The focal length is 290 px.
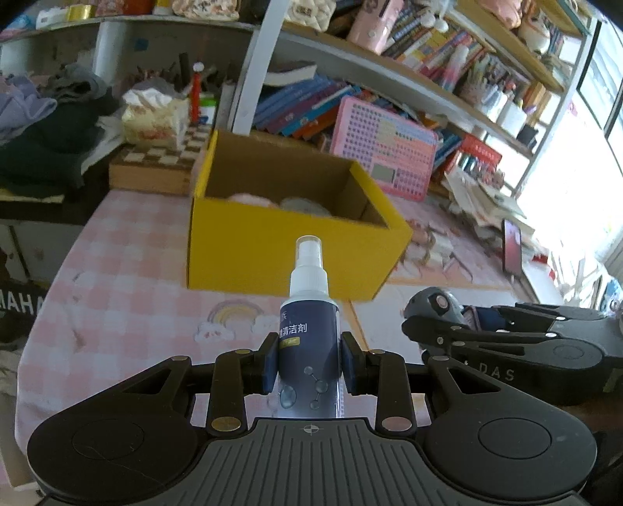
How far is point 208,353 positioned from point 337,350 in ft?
0.56

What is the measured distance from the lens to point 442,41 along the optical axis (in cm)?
55.1

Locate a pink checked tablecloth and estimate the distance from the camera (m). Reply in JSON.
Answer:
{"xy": [129, 295], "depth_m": 0.267}

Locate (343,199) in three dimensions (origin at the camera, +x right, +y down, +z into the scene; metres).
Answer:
(0.051, -0.118, 0.488)

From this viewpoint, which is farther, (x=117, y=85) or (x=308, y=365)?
(x=117, y=85)

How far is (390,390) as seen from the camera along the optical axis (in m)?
0.07

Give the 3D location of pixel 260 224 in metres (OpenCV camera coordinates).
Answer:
(-0.049, -0.041, 0.266)

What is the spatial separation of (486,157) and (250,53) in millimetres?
841

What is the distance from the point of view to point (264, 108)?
2.092 ft

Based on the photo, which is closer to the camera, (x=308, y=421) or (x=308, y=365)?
(x=308, y=421)

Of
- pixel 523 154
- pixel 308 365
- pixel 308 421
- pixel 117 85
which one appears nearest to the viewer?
pixel 308 421

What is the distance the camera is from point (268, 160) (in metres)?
0.43

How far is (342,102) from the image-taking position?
62.1 centimetres

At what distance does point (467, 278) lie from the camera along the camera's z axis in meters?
0.55

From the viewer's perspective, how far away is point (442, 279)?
504mm

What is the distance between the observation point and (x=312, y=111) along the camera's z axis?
0.66 m

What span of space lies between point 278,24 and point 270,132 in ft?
0.95

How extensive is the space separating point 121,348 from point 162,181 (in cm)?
28.4
